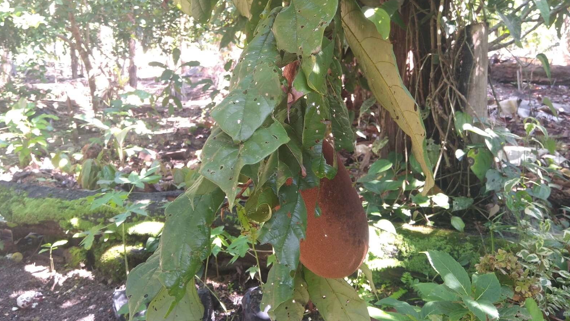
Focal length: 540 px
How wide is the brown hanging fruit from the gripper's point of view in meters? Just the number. 0.09
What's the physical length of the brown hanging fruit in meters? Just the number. 0.21
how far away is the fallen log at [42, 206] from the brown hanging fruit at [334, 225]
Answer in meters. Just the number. 1.93
